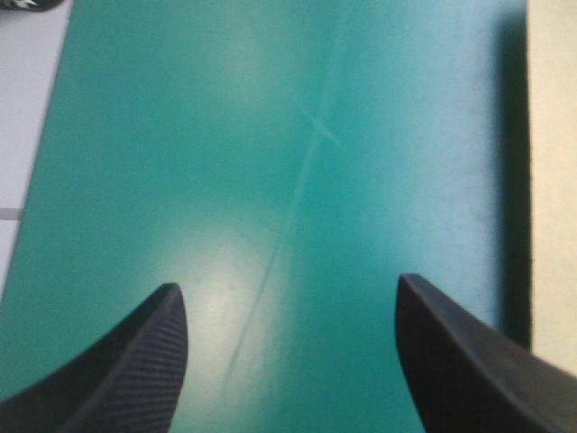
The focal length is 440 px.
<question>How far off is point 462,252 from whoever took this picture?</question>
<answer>around 22.9 cm</answer>
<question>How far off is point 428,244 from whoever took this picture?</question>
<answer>around 23.4 cm</answer>
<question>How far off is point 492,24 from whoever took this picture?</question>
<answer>around 25.2 cm</answer>
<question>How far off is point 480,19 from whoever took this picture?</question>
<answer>around 25.4 cm</answer>
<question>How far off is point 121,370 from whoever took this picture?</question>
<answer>around 7.7 cm</answer>
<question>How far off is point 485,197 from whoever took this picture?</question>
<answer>around 23.2 cm</answer>
